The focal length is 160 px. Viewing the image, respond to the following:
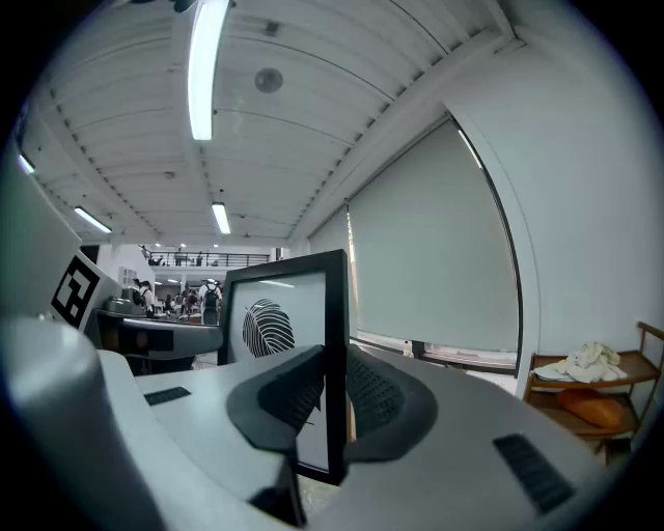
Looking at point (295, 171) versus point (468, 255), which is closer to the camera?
point (468, 255)

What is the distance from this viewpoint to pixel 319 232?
12.619 ft

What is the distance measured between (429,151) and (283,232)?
170.77 inches

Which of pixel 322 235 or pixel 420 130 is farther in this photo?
pixel 322 235

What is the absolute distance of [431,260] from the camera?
4.787 ft

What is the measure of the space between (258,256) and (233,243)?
3.404 ft

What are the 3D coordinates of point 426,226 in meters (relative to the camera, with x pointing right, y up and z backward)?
(0.993, 0.418, -1.497)

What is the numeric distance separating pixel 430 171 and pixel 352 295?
2090 mm

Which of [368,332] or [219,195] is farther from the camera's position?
[219,195]

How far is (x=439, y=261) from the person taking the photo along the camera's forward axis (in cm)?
138.0

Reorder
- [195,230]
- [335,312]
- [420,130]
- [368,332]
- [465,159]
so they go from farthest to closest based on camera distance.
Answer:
[195,230], [368,332], [420,130], [465,159], [335,312]

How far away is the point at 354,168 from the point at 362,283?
5.810ft

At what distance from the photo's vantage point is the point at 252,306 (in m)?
0.14

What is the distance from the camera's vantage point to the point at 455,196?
120.1cm

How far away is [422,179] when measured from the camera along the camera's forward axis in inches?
59.01

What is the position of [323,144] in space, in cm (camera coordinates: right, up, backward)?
(-14.7, 179.2, -198.0)

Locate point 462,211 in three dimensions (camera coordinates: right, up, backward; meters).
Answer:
(1.186, 0.506, -1.163)

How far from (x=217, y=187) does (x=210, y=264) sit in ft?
10.60

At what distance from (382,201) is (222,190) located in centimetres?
299.6

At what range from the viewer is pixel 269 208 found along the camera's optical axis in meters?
3.51

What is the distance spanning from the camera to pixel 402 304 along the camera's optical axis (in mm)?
1754

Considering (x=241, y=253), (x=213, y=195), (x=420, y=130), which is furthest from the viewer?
(x=241, y=253)

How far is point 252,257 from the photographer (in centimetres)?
504.3
